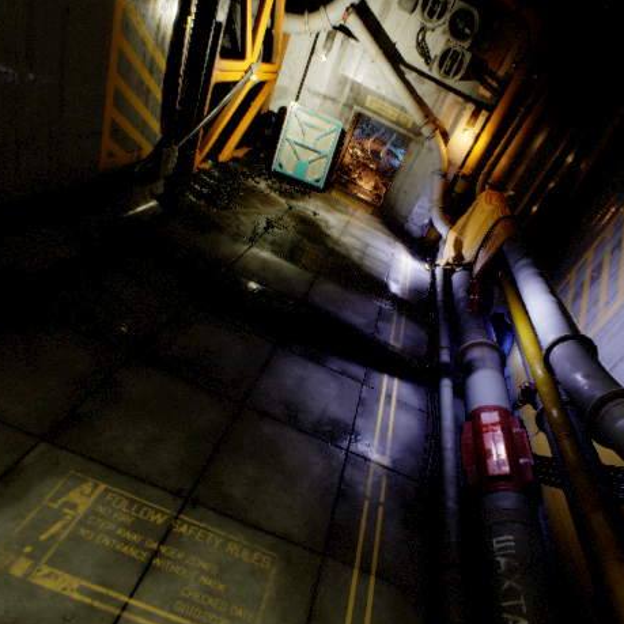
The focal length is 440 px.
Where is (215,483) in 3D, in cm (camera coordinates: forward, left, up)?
(461, 101, -184)

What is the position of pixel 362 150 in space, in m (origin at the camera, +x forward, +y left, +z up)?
(21.30, -2.51, 7.63)

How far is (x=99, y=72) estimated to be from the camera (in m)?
6.47

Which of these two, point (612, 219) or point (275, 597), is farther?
point (612, 219)

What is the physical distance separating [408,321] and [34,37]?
23.6 feet

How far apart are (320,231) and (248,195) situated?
2056 mm

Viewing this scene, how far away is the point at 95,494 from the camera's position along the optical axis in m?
4.12

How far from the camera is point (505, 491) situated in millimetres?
4960

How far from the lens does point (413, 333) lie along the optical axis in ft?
29.2

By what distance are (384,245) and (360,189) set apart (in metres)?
4.32

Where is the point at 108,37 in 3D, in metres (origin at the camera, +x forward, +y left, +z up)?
(6.34, 2.64, 3.59)

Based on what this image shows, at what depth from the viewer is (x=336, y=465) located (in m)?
5.35

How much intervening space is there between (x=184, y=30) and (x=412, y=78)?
701 centimetres

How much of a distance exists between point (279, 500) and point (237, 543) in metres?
0.67

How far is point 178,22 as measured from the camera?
7653mm

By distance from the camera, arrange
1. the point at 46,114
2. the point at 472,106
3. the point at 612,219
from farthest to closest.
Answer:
the point at 472,106 → the point at 612,219 → the point at 46,114

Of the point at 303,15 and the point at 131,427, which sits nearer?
the point at 131,427

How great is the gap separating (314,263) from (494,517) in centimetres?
652

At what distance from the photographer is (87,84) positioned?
6.35 m

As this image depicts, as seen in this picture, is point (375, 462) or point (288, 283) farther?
point (288, 283)

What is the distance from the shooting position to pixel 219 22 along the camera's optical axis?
9059 millimetres

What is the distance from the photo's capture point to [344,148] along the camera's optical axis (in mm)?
15408

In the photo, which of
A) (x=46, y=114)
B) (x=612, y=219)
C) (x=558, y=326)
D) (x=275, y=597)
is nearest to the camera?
(x=275, y=597)
